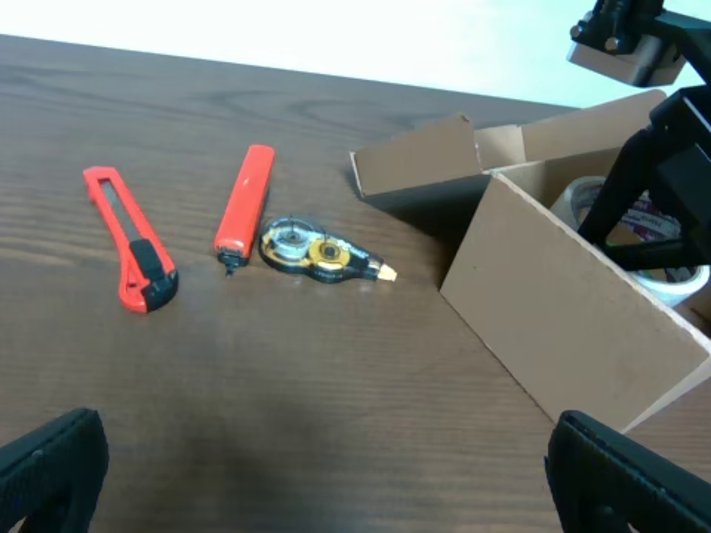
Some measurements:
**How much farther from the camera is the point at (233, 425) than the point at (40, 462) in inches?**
6.6

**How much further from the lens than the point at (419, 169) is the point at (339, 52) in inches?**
9.3

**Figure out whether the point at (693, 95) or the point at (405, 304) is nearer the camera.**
point at (693, 95)

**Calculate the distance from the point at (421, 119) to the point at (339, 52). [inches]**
5.3

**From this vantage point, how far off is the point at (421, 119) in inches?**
21.4

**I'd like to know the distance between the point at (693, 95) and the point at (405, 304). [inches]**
7.5

